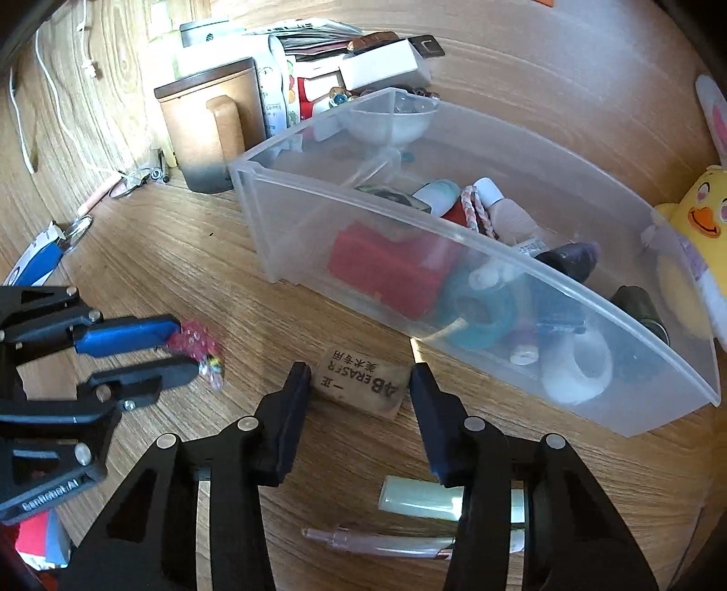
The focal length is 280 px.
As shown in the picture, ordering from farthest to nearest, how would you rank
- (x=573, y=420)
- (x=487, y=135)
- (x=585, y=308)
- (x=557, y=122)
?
(x=557, y=122), (x=487, y=135), (x=573, y=420), (x=585, y=308)

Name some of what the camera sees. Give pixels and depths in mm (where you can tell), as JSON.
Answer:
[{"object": "clear plastic bin", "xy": [455, 255]}, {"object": "pale green tube", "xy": [423, 500], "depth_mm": 83}, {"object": "pink pen", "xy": [377, 541], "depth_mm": 77}]

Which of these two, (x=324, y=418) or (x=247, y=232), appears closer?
(x=324, y=418)

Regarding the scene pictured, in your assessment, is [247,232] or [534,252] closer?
[534,252]

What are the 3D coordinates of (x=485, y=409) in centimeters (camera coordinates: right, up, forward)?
(6.0, -5.1, 11.6)

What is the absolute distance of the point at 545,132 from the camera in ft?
0.679

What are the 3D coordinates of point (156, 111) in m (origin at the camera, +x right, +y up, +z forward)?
(-0.240, 0.225, 0.207)

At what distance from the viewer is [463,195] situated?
0.566 ft

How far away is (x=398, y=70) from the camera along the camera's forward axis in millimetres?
181

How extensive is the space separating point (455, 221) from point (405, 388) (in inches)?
4.11

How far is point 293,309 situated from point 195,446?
0.092m

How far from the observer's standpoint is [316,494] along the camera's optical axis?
9.5 cm

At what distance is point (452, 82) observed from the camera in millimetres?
219

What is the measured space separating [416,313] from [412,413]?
0.045 m

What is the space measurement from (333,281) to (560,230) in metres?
0.192

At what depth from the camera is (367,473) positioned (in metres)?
0.101

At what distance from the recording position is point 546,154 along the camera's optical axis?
0.147m

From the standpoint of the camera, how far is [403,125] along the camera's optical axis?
194 mm
